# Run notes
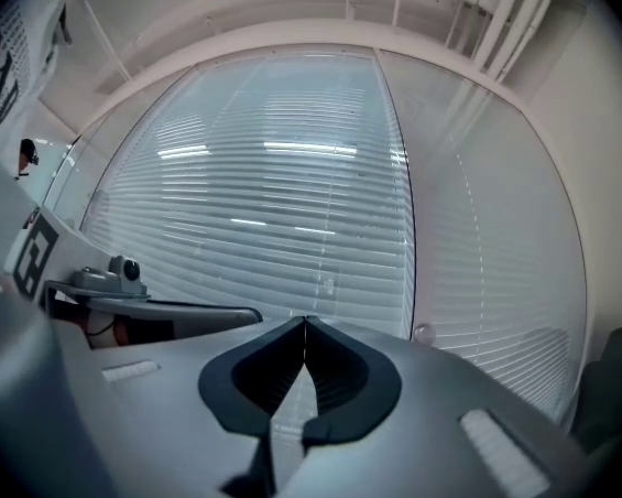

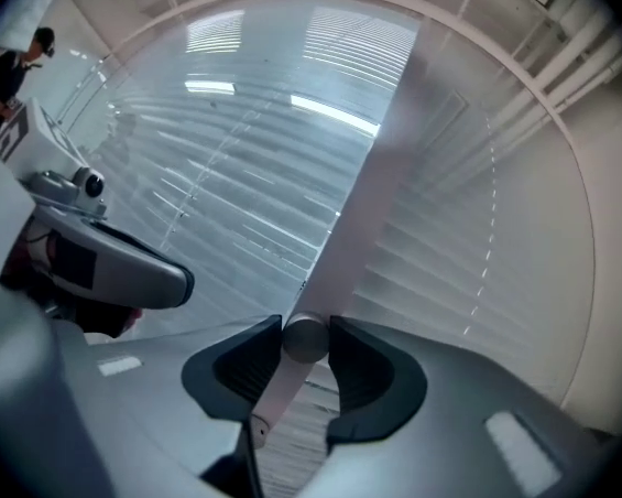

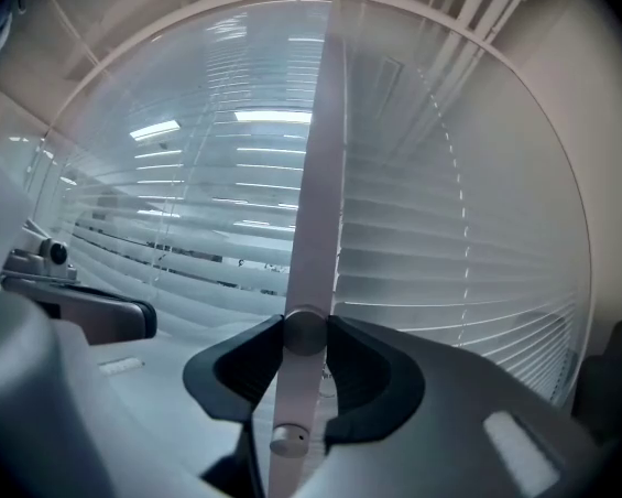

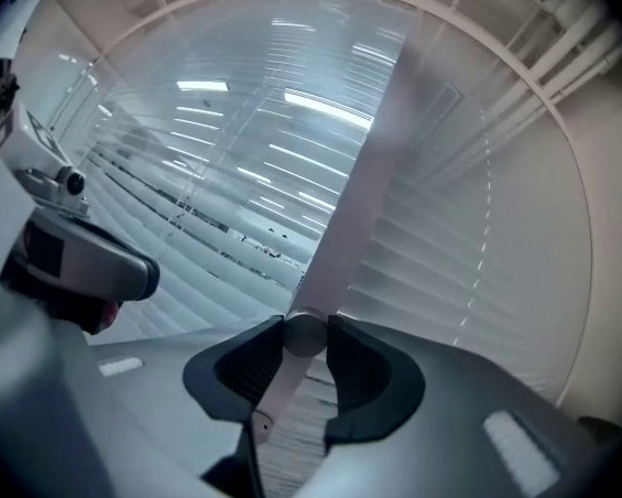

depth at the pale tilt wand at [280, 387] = 12.0 centimeters
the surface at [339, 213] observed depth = 11.4 centimeters
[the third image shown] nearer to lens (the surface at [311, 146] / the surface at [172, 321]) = the surface at [311, 146]
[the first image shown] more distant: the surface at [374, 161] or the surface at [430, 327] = the surface at [374, 161]
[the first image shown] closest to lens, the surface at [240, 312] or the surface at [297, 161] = the surface at [240, 312]
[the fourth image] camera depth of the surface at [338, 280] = 11.2 centimeters
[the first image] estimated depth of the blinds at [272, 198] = 26.9 centimeters
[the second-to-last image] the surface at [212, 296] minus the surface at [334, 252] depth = 3.5 centimeters
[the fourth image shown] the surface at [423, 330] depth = 13.9 centimeters
